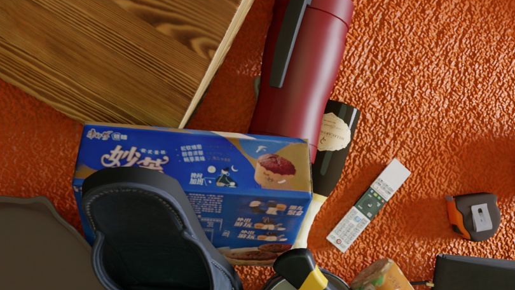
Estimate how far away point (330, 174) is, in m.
0.63
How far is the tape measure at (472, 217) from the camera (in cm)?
69.6
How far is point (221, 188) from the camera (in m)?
0.54
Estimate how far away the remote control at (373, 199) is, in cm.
68.5
